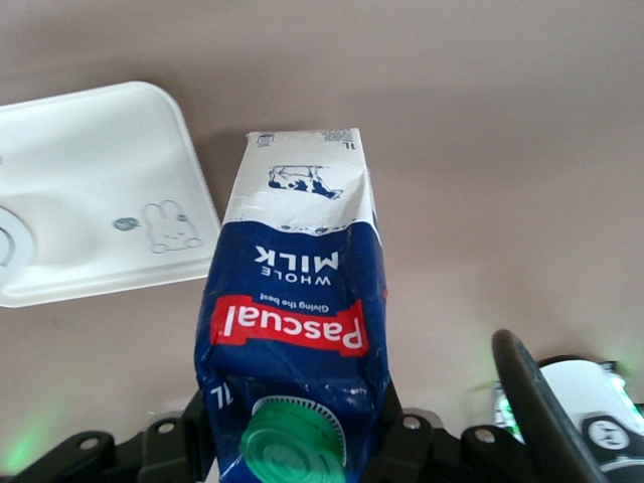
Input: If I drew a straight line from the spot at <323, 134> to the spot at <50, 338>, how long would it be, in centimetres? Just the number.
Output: 50.3
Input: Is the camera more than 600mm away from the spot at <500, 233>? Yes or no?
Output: No.
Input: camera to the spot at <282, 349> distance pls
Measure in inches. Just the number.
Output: 5.2
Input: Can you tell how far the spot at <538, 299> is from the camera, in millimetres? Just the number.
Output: 527
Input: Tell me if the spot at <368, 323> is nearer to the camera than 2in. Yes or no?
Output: No.
